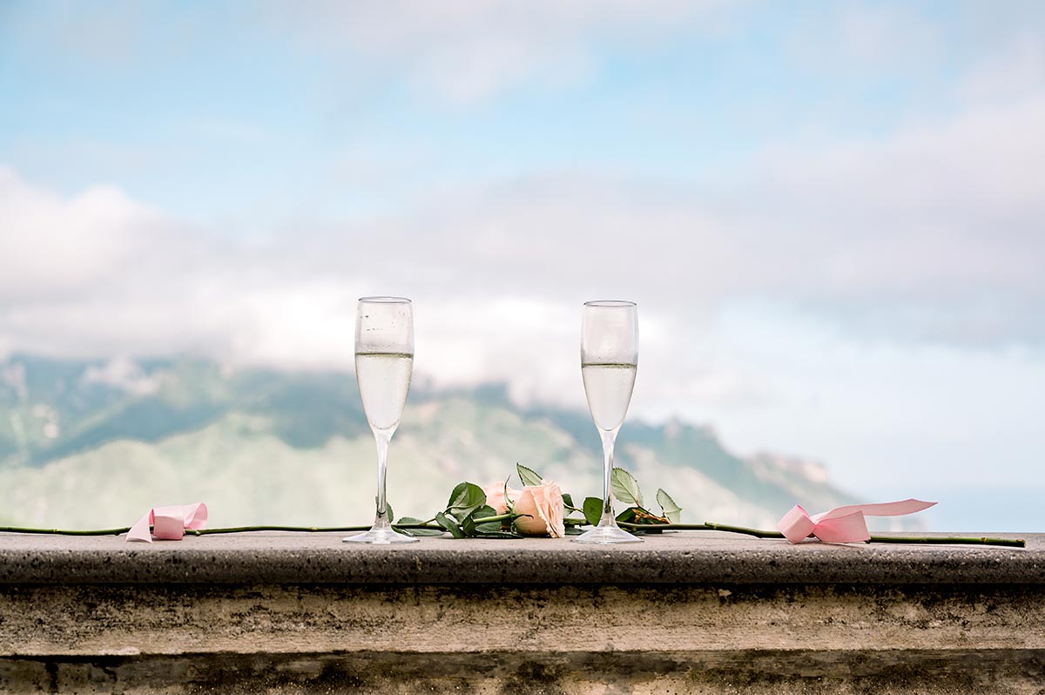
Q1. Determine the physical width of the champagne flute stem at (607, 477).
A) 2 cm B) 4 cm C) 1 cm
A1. C

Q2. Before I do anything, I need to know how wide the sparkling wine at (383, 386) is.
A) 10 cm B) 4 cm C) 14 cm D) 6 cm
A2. B

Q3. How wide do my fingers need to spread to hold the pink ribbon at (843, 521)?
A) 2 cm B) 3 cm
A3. B

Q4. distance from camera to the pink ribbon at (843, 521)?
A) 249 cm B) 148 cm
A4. B

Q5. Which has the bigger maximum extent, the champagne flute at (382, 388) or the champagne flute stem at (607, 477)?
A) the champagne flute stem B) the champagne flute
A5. B

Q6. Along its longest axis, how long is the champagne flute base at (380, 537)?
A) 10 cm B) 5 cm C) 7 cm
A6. C

